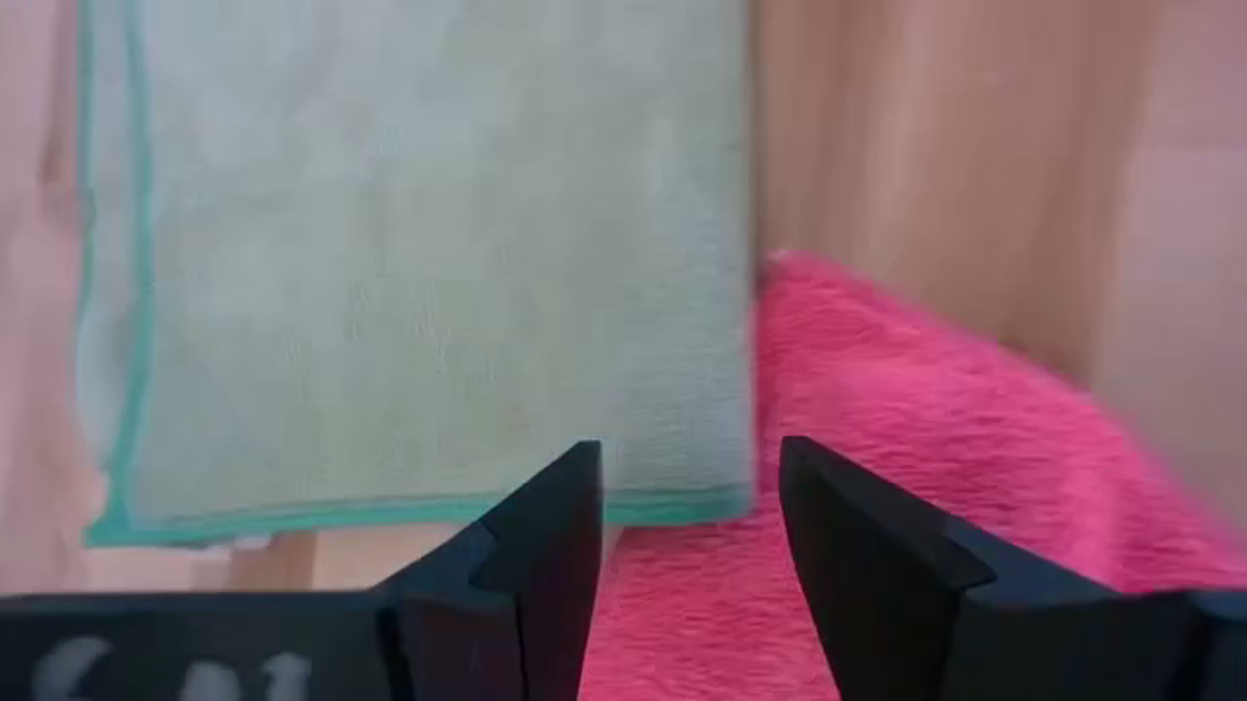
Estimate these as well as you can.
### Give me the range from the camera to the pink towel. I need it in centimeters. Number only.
12.2

